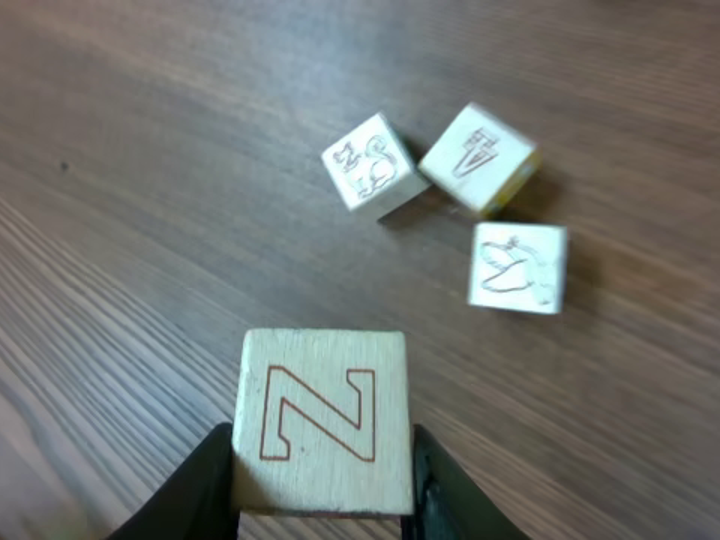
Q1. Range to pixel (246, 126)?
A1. 0.253 meters

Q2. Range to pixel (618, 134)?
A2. 0.192 meters

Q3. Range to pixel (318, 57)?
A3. 0.239 meters

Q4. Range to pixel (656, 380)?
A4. 0.186 meters

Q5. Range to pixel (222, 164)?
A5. 0.258 meters

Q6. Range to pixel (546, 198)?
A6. 0.200 meters

